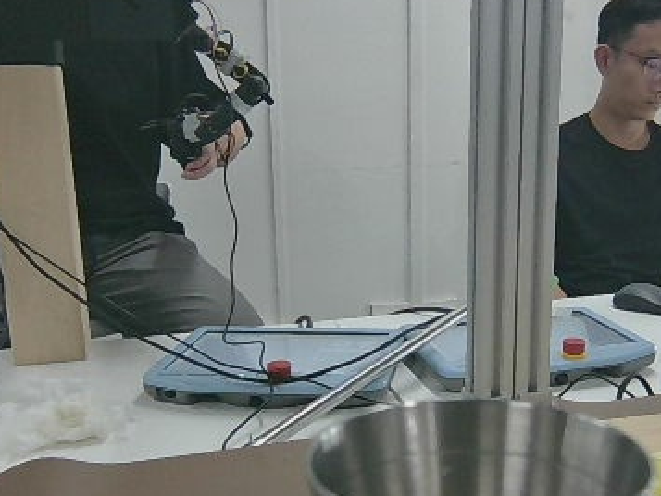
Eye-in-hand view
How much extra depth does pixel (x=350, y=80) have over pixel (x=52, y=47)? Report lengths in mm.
1413 millimetres.
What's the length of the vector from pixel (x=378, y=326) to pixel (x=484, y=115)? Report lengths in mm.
Roughly 671 millimetres in a straight line.
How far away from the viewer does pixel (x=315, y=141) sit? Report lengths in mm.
I'd estimate 2559 millimetres.
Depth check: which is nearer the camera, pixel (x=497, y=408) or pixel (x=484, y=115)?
Pixel (x=497, y=408) is in front.
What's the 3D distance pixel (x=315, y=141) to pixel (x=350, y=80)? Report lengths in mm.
My estimate is 205 millimetres.
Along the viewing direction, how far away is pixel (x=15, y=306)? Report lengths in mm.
Maybe 1180 millimetres.
